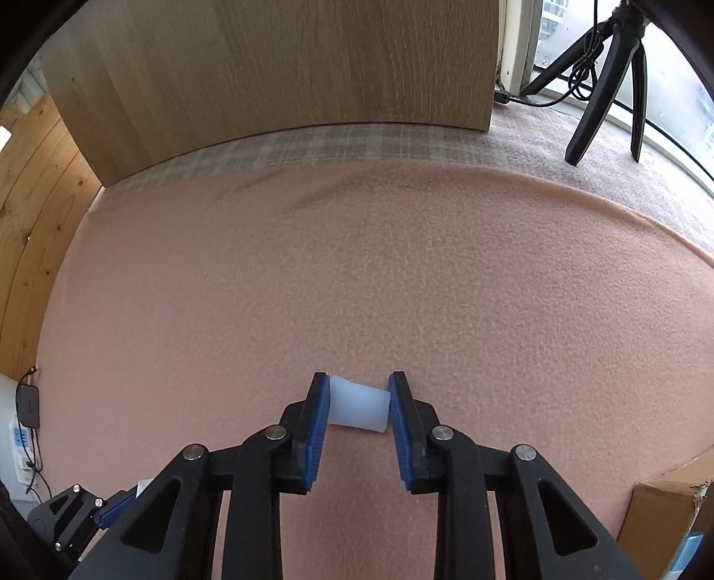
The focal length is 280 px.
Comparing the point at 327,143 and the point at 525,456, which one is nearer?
the point at 525,456

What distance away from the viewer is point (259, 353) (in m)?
0.142

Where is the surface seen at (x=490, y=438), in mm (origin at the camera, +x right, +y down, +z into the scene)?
(63, 61, 110)

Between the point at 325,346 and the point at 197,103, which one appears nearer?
the point at 325,346

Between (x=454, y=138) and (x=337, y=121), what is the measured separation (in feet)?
0.326

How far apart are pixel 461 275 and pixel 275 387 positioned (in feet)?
0.372

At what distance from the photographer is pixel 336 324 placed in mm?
140

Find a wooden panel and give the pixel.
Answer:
[276,63]

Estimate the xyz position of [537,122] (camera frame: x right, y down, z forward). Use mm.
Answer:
(173, -181, 177)

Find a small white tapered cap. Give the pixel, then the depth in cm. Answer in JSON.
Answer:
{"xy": [358, 410], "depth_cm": 11.5}

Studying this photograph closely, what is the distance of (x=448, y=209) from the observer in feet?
0.499

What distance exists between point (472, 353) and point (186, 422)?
16.8cm

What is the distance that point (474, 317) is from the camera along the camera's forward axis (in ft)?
0.426

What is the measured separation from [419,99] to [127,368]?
0.310 m

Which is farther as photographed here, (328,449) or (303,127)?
(303,127)

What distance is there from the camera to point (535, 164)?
159 millimetres

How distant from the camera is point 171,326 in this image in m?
0.158

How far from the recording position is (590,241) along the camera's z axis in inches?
5.14

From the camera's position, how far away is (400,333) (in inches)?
5.26
